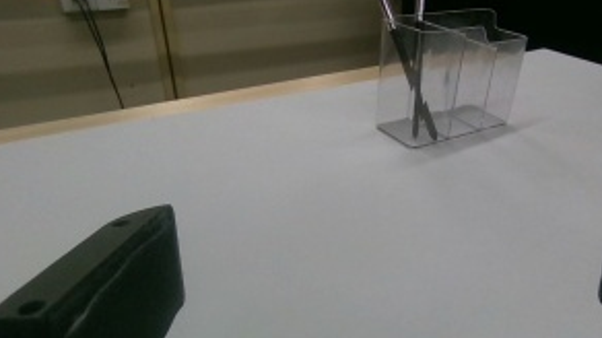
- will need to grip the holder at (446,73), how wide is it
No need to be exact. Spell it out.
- thirteen centimetres
